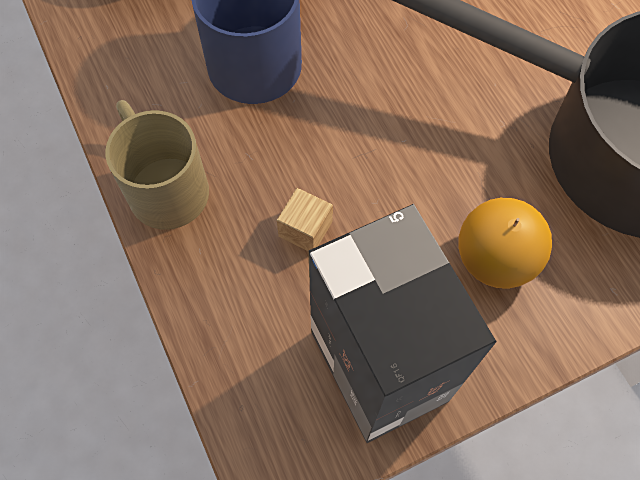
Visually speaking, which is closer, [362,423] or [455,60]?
[362,423]

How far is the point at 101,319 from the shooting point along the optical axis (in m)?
1.490

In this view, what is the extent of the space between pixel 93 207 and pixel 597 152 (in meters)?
1.246

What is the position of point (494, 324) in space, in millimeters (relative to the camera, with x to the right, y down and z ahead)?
(141, 68, 592)

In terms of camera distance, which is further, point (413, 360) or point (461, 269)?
point (461, 269)

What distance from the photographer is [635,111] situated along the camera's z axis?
67.1cm

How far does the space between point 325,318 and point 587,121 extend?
261 mm

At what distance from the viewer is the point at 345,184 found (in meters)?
0.644

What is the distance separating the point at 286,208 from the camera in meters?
0.597

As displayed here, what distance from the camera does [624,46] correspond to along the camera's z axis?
2.093ft

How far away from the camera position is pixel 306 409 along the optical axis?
0.565 metres

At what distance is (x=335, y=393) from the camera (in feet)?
1.869

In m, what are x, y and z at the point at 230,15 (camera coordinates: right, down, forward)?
(-0.084, -0.211, 0.687)

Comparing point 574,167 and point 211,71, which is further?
point 211,71

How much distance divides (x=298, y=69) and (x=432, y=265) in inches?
12.42

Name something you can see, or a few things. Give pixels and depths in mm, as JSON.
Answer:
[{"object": "mug", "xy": [155, 161], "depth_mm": 649}]

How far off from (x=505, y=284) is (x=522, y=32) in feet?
0.658

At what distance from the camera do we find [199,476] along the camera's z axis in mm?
1366
